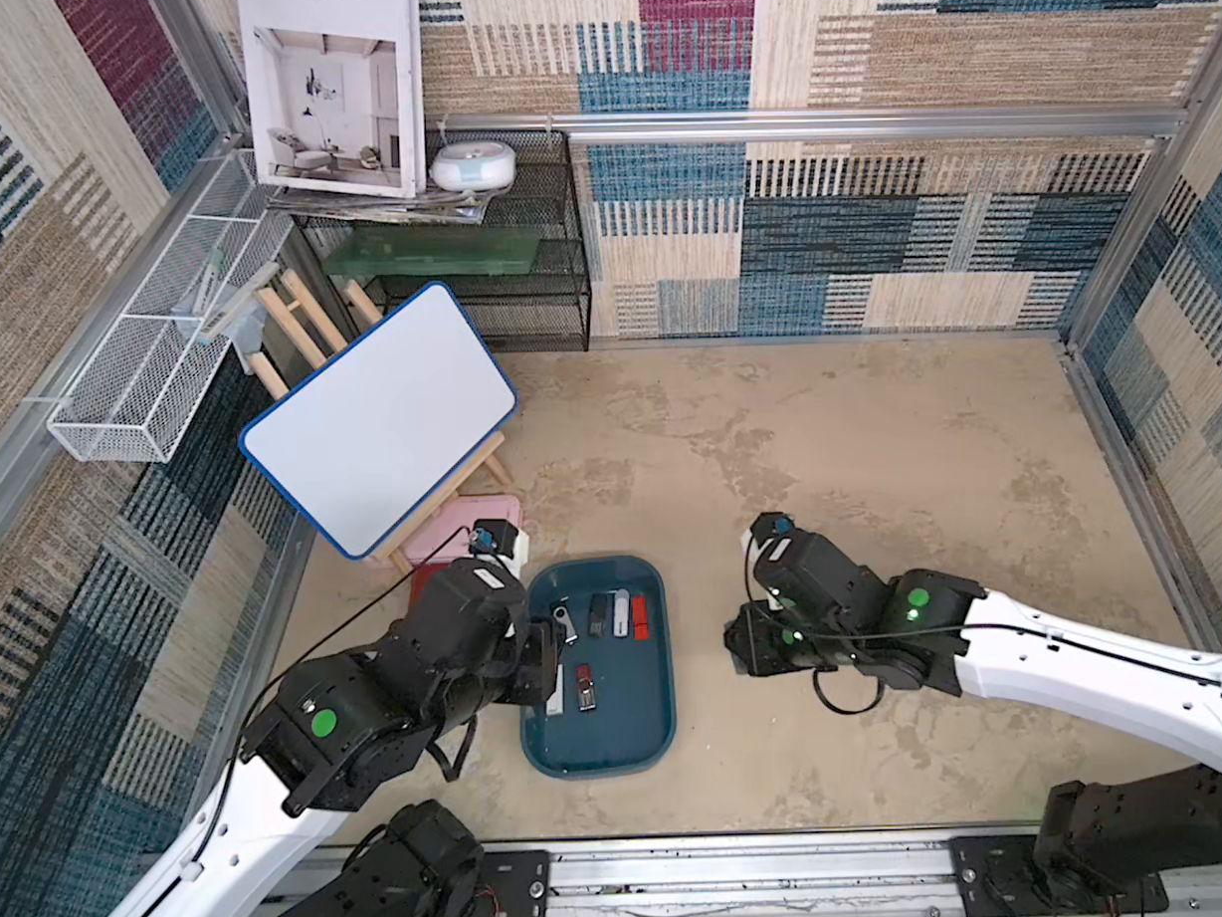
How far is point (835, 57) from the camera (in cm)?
91.3
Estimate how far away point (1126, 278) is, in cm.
113.4
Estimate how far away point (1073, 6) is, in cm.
87.0
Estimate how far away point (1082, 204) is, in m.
1.090
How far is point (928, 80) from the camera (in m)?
0.943
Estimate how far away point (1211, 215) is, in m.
0.948
